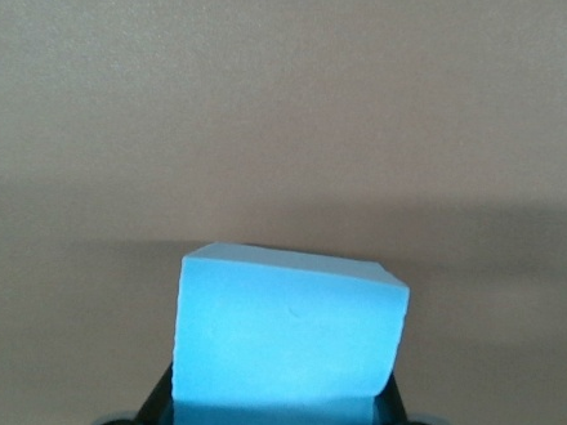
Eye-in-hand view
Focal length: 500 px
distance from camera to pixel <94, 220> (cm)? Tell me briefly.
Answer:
About 20.1cm.
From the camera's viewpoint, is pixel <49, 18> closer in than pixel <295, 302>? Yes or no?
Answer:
No.
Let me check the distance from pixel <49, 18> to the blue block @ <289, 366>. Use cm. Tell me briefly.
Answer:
Straight line: 15.3cm.
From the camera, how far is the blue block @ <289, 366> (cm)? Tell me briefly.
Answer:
The blue block @ <289, 366> sits about 13.7cm away.
